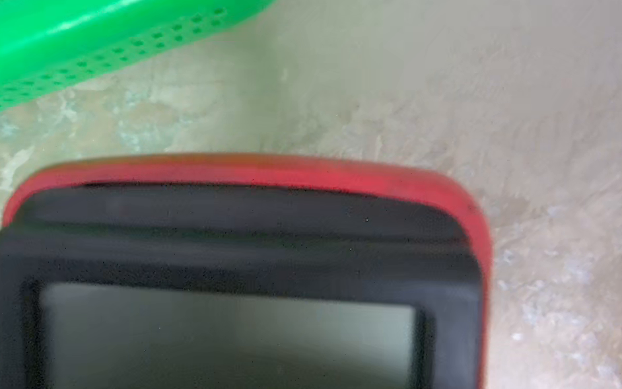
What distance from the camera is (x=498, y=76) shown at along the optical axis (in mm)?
171

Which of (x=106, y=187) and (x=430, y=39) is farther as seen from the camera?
(x=430, y=39)

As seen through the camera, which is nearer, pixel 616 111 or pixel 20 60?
pixel 20 60

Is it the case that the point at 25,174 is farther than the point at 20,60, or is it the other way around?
the point at 25,174

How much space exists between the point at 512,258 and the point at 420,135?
5.0cm

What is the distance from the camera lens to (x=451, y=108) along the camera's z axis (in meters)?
0.172

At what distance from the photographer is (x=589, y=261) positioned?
166 millimetres

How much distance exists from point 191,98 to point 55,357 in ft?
0.423

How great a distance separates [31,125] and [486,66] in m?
0.186

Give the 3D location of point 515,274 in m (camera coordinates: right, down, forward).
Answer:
(0.067, 0.026, 0.167)

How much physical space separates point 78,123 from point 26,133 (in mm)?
27

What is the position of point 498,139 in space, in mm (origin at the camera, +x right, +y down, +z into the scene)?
(63, -17, 170)

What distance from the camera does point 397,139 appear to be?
17.2cm

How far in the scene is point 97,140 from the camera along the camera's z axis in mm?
180

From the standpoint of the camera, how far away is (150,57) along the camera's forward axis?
0.181 m

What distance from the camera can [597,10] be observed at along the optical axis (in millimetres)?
171

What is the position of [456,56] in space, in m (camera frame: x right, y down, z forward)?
(0.049, -0.045, 0.173)

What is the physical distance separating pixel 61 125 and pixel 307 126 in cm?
10.8

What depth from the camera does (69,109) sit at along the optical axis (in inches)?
7.15

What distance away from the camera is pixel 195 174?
74 mm

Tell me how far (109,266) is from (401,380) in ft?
0.153
